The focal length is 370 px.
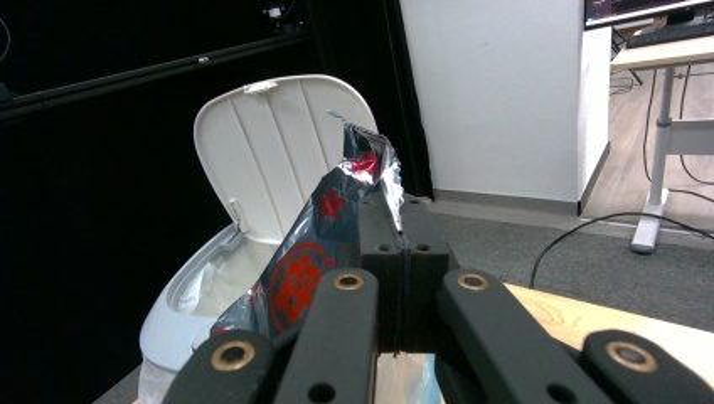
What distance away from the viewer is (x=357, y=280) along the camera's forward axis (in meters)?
0.071

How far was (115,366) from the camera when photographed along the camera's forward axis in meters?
1.206

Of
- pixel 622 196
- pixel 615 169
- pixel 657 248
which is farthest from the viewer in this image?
pixel 615 169

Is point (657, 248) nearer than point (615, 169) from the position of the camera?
Yes

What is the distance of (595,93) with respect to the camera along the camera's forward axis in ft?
5.486

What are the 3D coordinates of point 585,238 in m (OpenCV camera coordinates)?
(0.958, 0.154, 1.524)

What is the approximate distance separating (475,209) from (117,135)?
5.262 ft

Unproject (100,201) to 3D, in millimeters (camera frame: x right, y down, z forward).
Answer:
(-760, -1, 1078)

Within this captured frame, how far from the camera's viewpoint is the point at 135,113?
43.36 inches

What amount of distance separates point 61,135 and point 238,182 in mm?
956

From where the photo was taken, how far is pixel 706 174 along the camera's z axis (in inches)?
66.82

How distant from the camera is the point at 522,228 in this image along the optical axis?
1692 millimetres

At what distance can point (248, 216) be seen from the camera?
1.169 ft

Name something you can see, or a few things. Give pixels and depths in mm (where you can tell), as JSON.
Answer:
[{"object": "foil bag", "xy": [337, 228]}, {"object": "bin", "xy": [219, 278], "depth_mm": 333}]

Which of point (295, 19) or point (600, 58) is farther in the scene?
point (600, 58)

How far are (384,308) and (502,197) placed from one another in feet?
6.303

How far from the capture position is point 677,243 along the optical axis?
53.83 inches

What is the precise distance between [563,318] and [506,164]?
4.620 ft
